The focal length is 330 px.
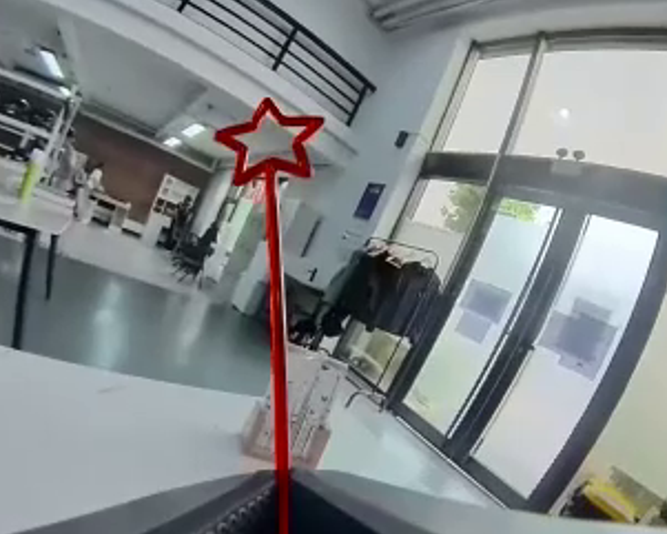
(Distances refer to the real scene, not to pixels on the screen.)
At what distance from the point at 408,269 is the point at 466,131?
75.29 inches

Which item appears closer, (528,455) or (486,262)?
(528,455)

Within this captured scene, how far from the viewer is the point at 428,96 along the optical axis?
12.228 feet

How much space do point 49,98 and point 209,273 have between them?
11.947 feet

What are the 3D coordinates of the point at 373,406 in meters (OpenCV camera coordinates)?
(0.403, 1.305, 3.011)

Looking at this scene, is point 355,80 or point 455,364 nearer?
point 455,364

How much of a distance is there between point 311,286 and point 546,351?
2.379 meters

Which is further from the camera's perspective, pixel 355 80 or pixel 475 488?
pixel 355 80

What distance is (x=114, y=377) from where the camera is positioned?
0.356m

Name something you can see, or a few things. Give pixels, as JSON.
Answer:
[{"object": "stick", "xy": [278, 406]}]

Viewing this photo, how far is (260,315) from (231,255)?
4.375 ft

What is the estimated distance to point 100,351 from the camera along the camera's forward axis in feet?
5.262

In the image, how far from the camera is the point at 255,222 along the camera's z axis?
472.8cm

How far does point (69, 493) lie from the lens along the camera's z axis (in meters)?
0.177

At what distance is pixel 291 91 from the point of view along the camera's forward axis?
362.1cm

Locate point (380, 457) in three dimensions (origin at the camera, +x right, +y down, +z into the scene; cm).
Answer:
(8.4, 30.9, 50.0)

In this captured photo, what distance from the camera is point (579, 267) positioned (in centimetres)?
242.6

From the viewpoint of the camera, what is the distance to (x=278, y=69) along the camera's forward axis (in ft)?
12.404
